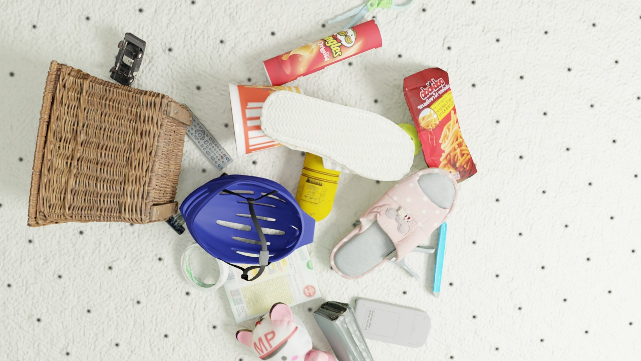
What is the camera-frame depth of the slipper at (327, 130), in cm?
75.9
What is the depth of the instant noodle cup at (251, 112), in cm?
79.1
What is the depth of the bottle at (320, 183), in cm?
82.8
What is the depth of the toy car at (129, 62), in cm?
79.7
